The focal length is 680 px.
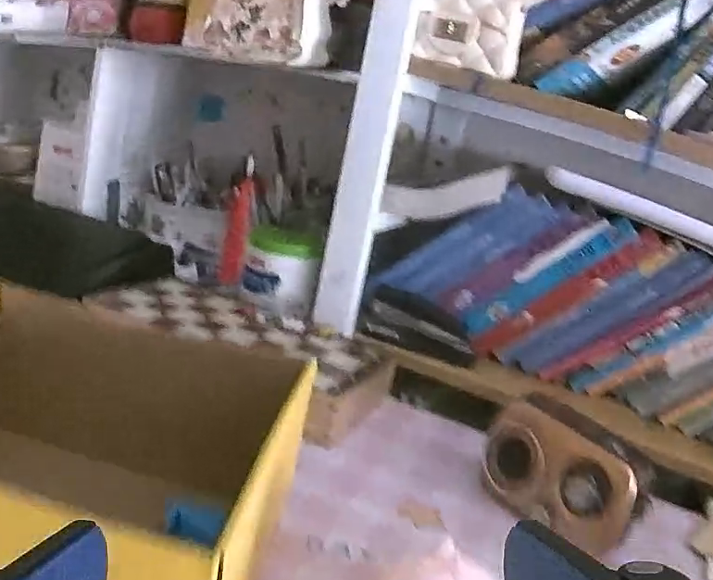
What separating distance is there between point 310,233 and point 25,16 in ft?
1.823

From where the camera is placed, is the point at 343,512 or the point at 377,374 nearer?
the point at 343,512

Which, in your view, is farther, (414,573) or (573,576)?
(414,573)

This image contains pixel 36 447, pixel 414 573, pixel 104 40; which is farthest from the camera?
pixel 104 40

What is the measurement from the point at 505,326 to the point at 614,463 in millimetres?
280

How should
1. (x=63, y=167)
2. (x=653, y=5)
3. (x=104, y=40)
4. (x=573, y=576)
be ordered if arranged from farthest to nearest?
(x=63, y=167) > (x=104, y=40) > (x=653, y=5) > (x=573, y=576)

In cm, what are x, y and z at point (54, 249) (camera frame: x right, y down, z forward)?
(-34.5, -5.2, 74.2)

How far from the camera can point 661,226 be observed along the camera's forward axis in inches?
25.74

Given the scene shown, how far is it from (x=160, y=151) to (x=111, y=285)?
14.07 inches

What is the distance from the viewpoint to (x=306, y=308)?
82.2cm

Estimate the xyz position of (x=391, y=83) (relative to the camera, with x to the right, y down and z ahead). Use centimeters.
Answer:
(3.5, -19.7, 64.1)

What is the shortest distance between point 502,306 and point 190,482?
39.8 centimetres

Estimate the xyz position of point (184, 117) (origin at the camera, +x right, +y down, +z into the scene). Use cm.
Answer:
(-26.4, -27.5, 104.1)

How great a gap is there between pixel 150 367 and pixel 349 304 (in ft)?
0.968

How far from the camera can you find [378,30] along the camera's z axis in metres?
0.633

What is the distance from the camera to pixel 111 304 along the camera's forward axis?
647 mm

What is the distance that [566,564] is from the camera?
100 mm

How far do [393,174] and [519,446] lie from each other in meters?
0.383

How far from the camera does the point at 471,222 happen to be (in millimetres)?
729

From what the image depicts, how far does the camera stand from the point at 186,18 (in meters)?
0.773

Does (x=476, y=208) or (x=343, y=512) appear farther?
(x=476, y=208)

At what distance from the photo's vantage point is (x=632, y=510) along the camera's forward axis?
45.4 centimetres

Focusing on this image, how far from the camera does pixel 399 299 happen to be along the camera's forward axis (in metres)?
0.728
